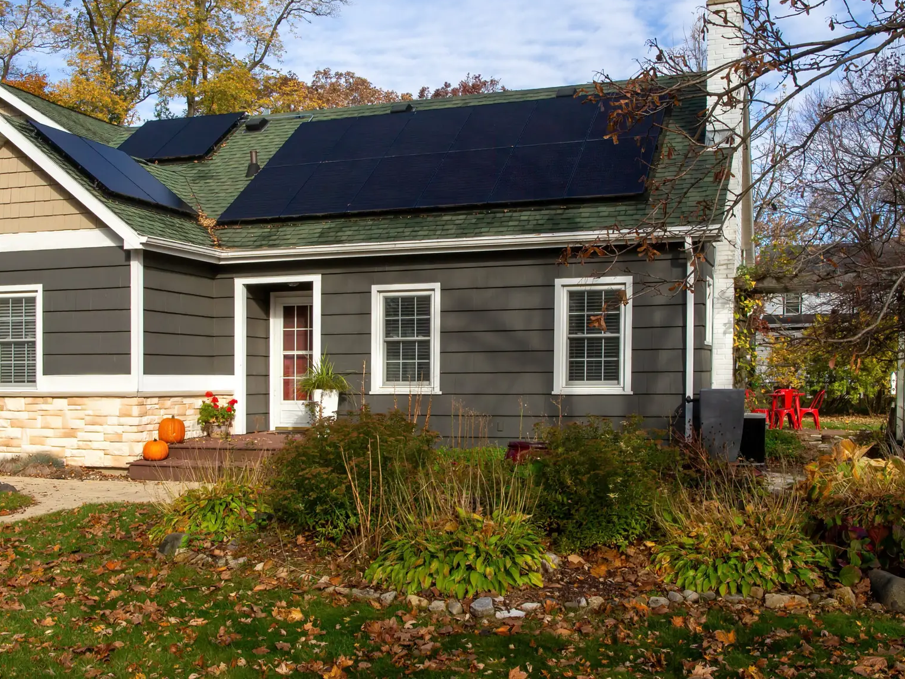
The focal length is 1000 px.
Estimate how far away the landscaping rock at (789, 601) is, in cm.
656.2
